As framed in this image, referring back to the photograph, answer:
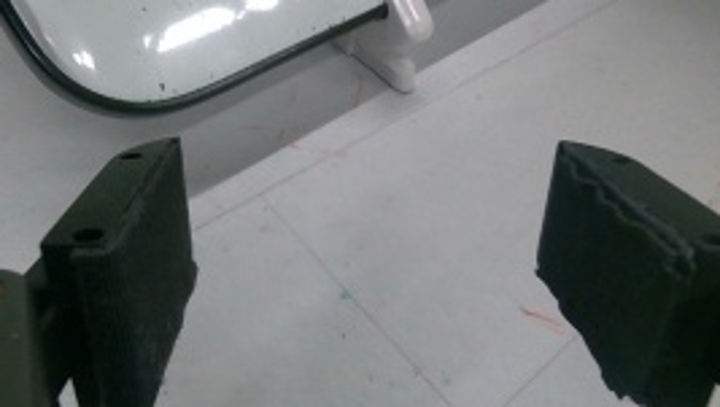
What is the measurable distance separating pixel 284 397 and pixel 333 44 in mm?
141

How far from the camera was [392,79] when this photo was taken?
0.218 m

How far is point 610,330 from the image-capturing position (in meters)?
0.093

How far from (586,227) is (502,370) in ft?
0.238

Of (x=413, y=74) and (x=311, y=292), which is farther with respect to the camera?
(x=413, y=74)

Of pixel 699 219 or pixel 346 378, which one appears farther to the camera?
pixel 346 378

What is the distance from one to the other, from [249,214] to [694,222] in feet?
0.403

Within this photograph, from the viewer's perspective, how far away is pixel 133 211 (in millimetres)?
84

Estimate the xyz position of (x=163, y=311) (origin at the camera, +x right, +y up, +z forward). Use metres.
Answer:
(-0.032, -0.018, 0.094)

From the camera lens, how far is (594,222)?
0.097 m

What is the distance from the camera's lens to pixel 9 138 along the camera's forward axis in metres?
0.179

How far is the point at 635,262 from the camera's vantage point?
0.087 m

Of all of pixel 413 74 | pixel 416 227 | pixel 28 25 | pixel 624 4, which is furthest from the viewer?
pixel 624 4

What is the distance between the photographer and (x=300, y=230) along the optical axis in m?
0.176

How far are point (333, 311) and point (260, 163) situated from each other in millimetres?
57

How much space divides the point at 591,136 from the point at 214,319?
15.4cm

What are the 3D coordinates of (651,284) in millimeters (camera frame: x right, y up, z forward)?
(41, -11, 83)

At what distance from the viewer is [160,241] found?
94 millimetres

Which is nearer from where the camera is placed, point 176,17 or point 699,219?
point 699,219

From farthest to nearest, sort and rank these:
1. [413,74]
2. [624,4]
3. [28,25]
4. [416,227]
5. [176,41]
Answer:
1. [624,4]
2. [413,74]
3. [416,227]
4. [176,41]
5. [28,25]

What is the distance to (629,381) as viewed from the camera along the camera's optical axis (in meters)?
0.088

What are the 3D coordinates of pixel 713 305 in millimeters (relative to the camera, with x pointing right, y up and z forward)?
(47, -14, 79)

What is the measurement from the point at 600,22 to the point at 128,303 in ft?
0.836
